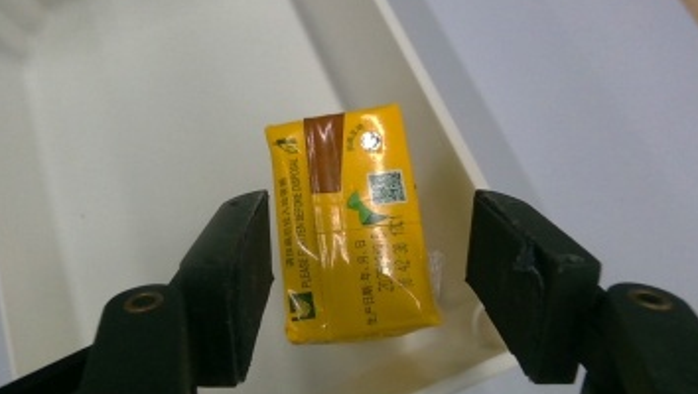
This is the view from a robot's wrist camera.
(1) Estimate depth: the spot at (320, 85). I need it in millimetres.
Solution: 250 millimetres
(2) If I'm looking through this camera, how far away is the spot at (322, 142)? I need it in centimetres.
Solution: 12.4 centimetres
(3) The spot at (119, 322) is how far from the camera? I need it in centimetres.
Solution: 6.2 centimetres
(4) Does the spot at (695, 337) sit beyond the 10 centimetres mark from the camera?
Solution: nope
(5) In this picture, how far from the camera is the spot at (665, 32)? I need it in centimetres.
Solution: 25.5 centimetres
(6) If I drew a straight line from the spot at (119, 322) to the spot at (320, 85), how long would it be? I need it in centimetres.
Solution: 20.6 centimetres
